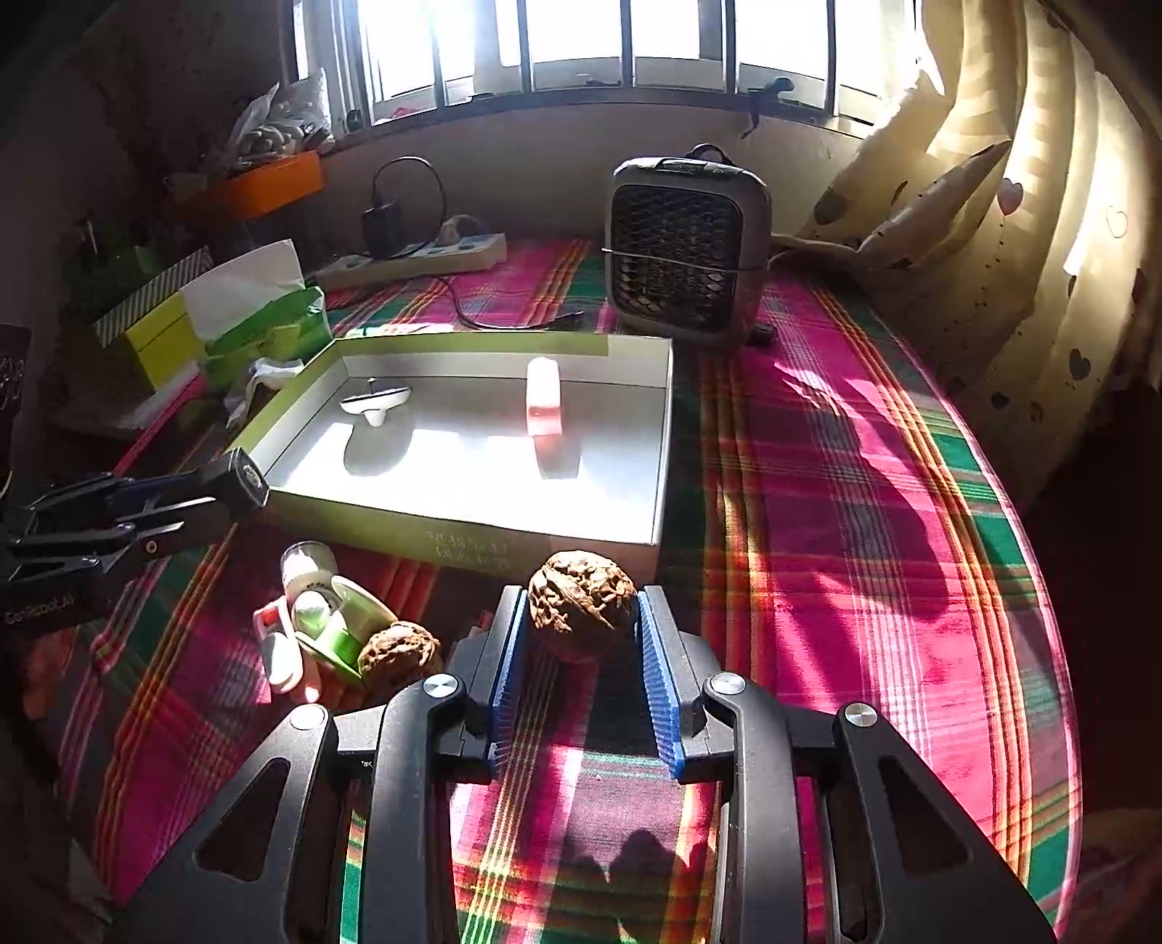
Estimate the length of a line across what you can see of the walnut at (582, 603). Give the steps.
Real size: about 3.0 cm
Edges: (582, 551), (582, 662)
Size in the image = 662 - 551 = 111 px
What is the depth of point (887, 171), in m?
0.33
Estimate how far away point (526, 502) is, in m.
0.21
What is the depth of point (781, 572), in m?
0.18
